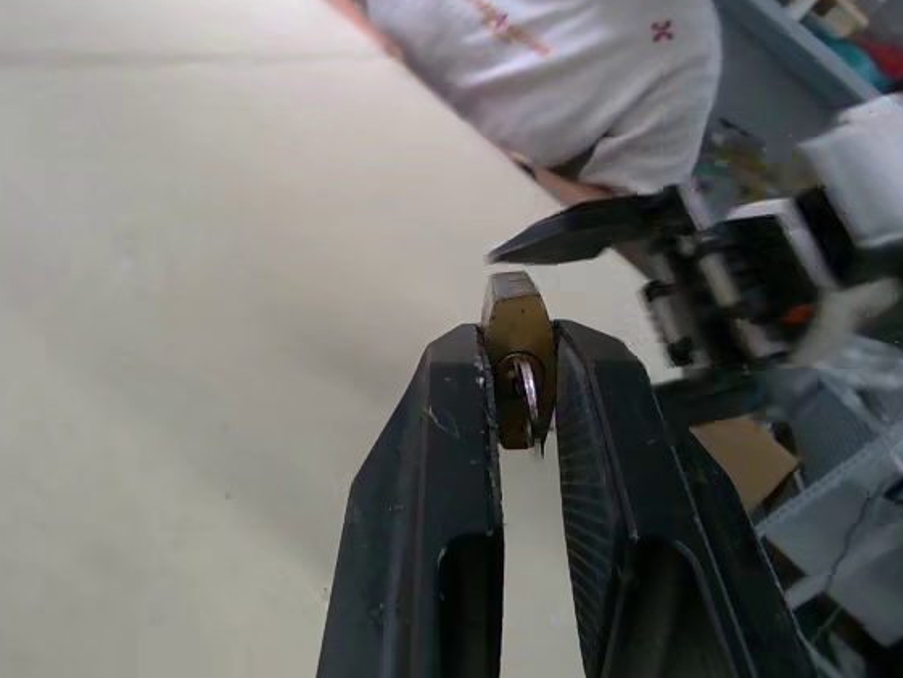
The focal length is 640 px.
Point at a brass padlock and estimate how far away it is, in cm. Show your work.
Location: (517, 343)
Endpoints: (507, 273), (537, 444)
Apparent span = √((537 - 507)² + (444 - 273)²) = 174 px
Real span ≈ 2.8 cm
Distance from the camera = focal length · real span / apparent span = 640 · 2.8 / 174 = 10.3 cm
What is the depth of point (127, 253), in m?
0.20
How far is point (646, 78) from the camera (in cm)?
69.2
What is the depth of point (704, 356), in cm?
19.6
